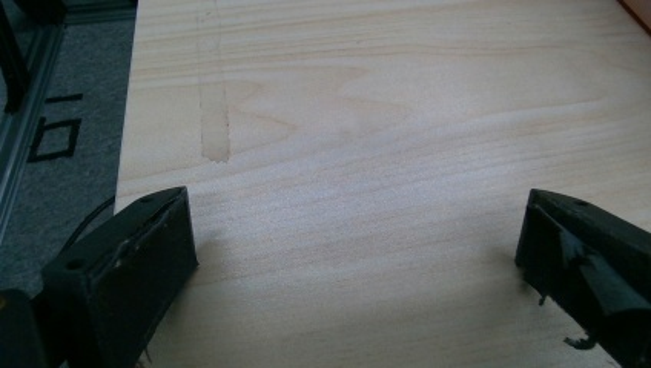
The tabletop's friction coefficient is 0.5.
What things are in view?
Gripper fingers, a tabletop, a cable, carpet with black tape, a metal frame

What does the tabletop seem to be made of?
Wood or wood-look laminate

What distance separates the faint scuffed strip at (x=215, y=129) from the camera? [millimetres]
116 millimeters

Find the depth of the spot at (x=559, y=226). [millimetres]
72 millimeters

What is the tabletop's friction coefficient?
0.5

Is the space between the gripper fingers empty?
Yes, nothing is held

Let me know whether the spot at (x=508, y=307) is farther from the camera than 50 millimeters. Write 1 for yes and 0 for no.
1

